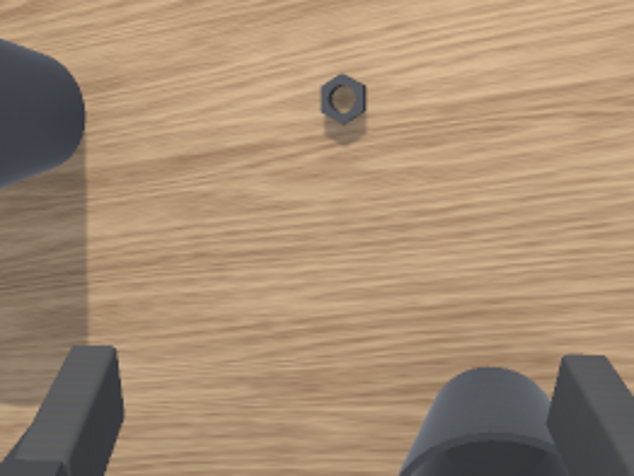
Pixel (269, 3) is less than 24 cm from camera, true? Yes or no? No
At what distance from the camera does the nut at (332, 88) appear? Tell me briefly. In this image, the depth of the nut at (332, 88) is roughly 29.5 cm.
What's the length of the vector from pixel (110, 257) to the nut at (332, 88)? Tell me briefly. Taking depth into account, pixel (110, 257) and the nut at (332, 88) are 14.8 cm apart.
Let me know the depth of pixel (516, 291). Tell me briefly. The camera sees pixel (516, 291) at a depth of 30.5 cm.
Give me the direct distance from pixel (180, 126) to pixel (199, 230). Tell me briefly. The distance from pixel (180, 126) to pixel (199, 230) is 5.2 cm.
